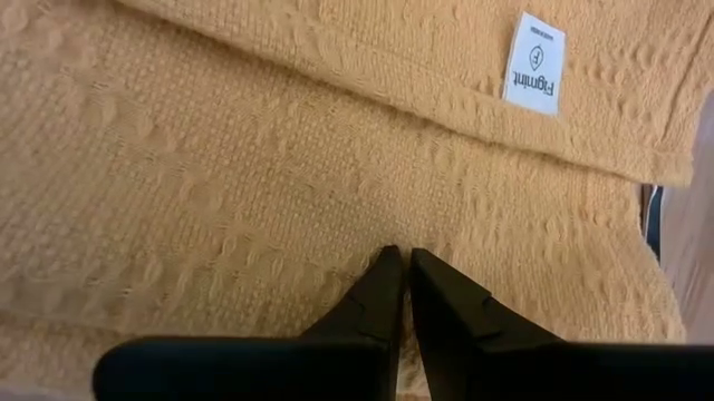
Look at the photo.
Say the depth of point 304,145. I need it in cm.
I'd estimate 9.5 centimeters.

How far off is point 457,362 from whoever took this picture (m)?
Somewhere near 0.063 meters.

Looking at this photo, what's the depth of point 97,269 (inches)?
Somewhere near 3.0 inches.

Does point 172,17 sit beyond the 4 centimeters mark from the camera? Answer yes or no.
yes

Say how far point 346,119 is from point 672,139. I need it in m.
That's roughly 0.155 meters.

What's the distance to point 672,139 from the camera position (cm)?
Roughly 15.9 centimeters from the viewpoint.

